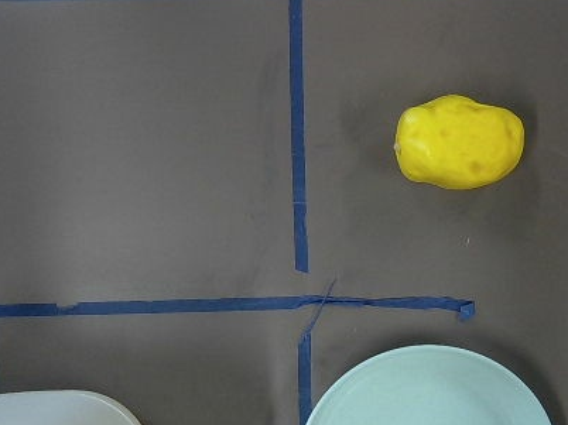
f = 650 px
> Compute the depth of the point at (327, 140) in camera coordinates. Answer in cm. A rough figure will do.
50 centimeters
> Compute the depth of the point at (519, 14) in camera coordinates. Answer in cm. A rough figure will do.
49 centimeters
> Compute the depth of the point at (376, 326) in camera coordinates. Answer in cm. A rough figure will do.
50 centimeters
